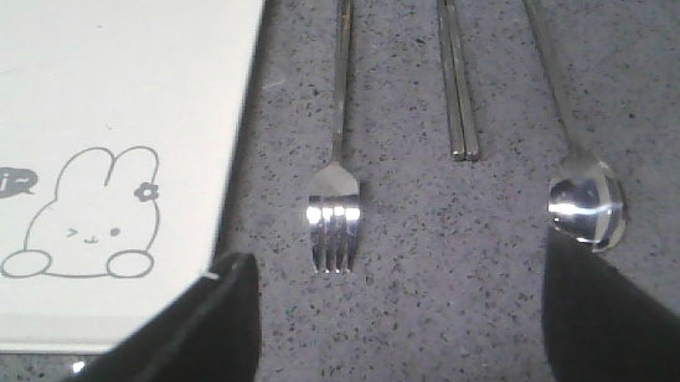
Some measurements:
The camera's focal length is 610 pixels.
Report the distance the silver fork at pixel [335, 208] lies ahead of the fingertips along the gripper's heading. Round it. 16 centimetres along the approach axis.
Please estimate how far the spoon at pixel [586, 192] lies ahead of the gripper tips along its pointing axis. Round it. 17 centimetres ahead.
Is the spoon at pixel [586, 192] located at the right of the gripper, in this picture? Yes.
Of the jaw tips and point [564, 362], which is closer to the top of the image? The jaw tips are nearer the top of the image than point [564, 362].
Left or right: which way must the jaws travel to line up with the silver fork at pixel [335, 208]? Pretty sure it's left.
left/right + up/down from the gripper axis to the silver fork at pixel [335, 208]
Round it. Go 3 centimetres left and 7 centimetres down.
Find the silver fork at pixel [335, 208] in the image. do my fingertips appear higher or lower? In the image, the fingertips appear lower than the silver fork at pixel [335, 208].
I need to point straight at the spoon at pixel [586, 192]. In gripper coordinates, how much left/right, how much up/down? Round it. The gripper should go 9 centimetres right and 6 centimetres down.
